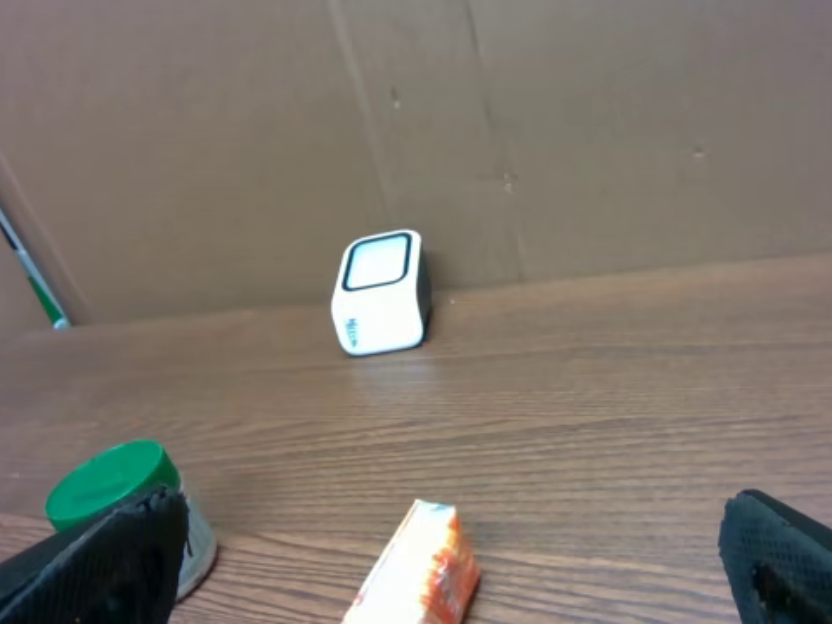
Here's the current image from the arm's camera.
Give the horizontal offset in the image from the fingertips to the jar. I need it in cm. A rough figure will do. Left 19 centimeters
if the hand moves 8.6 centimeters straight ahead, does it still fall short of the jar Yes
